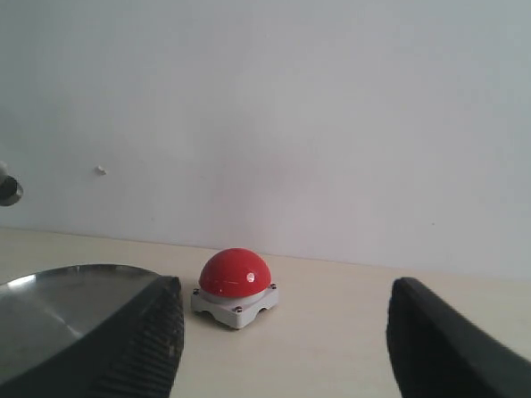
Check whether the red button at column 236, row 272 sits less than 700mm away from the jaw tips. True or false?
True.
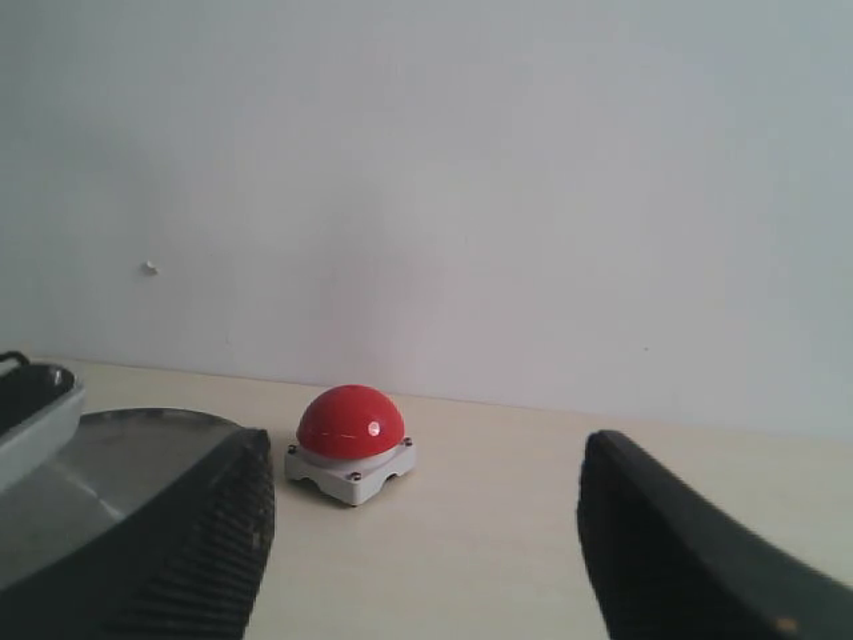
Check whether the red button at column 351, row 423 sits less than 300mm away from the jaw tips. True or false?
False.
